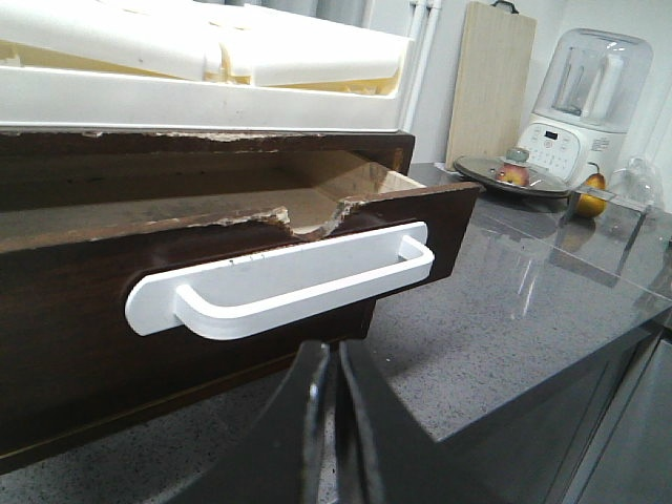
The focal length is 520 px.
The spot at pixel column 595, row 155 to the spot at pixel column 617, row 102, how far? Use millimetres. 151mm
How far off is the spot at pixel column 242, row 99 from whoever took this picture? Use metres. Roughly 0.324m from the viewpoint.
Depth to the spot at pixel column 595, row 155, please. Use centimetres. The spot at pixel column 595, row 155 sits about 123.8cm away.
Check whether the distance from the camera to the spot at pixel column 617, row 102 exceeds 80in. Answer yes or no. no
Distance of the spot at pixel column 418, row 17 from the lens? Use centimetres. 117.2cm, roughly.
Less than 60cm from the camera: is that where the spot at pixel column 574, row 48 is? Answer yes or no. no
